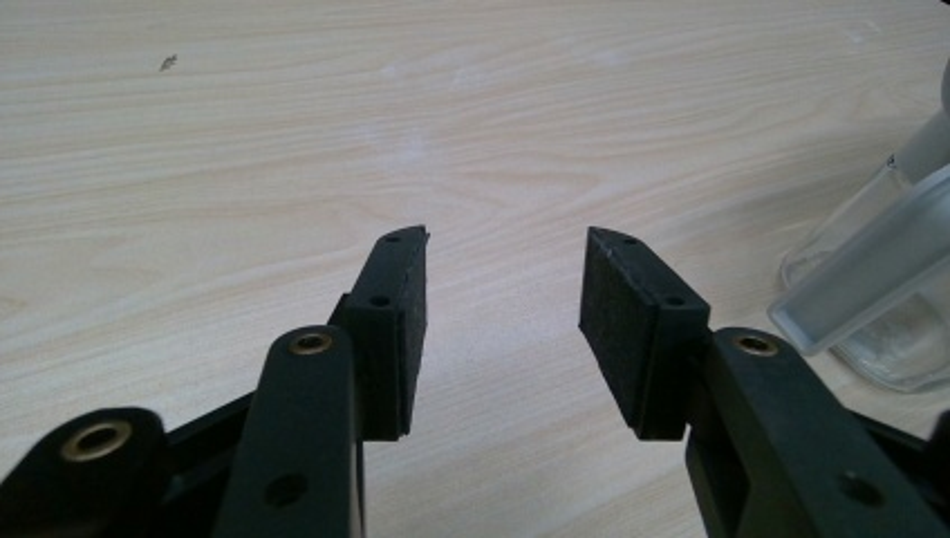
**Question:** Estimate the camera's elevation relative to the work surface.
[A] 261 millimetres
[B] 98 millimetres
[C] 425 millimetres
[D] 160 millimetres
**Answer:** [D]

